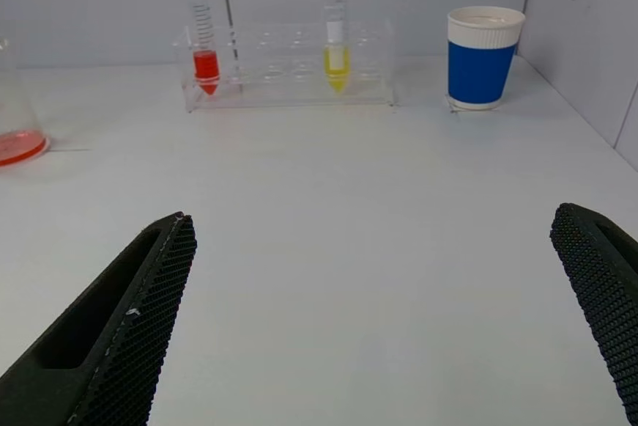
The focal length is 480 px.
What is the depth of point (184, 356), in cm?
27.2
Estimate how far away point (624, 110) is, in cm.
42.9
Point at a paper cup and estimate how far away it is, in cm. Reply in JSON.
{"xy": [477, 69], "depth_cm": 48.8}
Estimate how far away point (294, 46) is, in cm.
66.5
